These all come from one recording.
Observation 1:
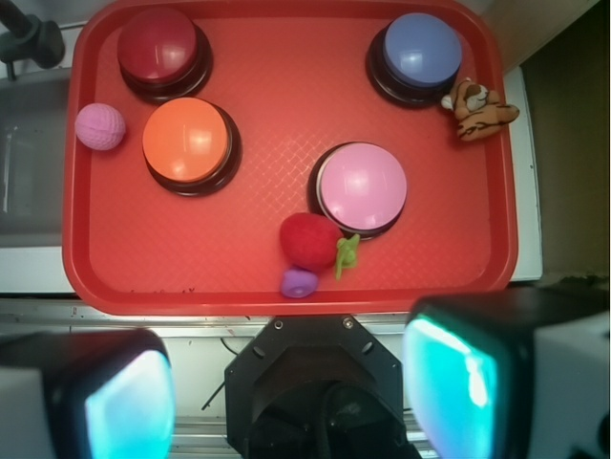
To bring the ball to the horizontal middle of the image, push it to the right.
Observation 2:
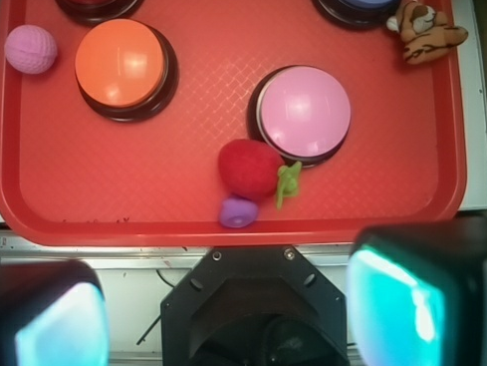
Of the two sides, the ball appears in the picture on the left.
